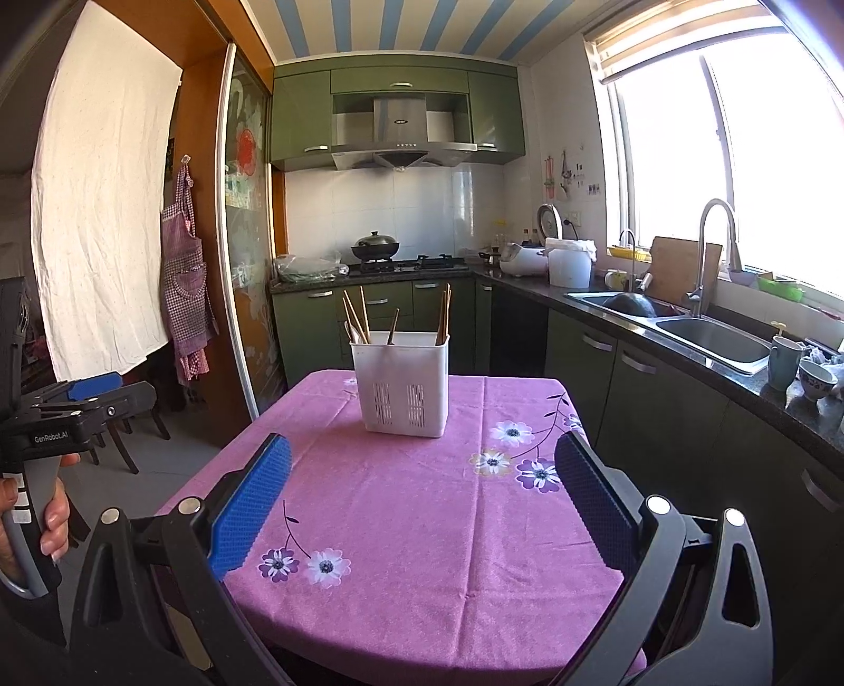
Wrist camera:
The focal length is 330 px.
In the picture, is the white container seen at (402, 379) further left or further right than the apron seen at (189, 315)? right
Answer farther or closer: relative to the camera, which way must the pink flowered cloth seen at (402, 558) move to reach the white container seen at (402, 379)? farther
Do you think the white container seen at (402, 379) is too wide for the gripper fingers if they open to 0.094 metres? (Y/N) Y
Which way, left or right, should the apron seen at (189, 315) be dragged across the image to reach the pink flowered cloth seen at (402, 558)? right
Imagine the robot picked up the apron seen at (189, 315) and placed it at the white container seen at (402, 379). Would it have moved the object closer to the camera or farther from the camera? closer
